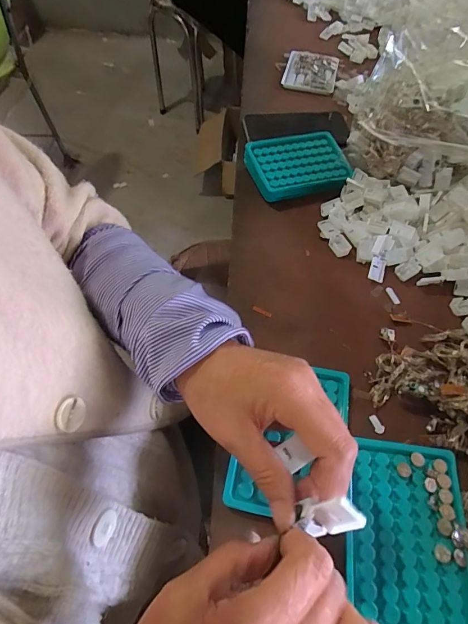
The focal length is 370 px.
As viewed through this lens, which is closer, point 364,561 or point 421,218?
point 364,561

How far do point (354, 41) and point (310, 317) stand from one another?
70.2 centimetres

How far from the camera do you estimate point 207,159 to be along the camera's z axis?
5.341 ft

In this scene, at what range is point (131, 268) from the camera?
321 mm

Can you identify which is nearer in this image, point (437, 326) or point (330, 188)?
point (437, 326)

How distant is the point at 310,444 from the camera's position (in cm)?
20.4

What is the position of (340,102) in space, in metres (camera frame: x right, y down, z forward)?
(0.190, -0.373, 0.645)

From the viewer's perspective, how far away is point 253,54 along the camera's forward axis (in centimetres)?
75.7

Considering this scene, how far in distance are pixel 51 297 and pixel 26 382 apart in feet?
0.189

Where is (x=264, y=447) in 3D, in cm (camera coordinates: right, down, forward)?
(1.9, 8.2, 22.3)

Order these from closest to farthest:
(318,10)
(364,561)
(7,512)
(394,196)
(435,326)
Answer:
(7,512)
(364,561)
(435,326)
(394,196)
(318,10)

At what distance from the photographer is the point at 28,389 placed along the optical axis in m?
0.229

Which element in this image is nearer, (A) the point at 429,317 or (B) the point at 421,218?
(A) the point at 429,317

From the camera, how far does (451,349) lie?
36.5cm

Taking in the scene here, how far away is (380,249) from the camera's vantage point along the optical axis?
435 millimetres

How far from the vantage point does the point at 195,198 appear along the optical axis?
1.680 metres

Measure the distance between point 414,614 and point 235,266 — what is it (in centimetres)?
35.2

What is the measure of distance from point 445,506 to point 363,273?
0.254m

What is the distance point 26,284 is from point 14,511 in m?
0.130

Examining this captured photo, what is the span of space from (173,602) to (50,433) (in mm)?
121

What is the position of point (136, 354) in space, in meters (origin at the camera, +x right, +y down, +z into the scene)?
(-0.070, 0.031, 0.275)

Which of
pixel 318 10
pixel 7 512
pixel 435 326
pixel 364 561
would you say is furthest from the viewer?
pixel 318 10

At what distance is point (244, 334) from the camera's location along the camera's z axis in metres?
0.277
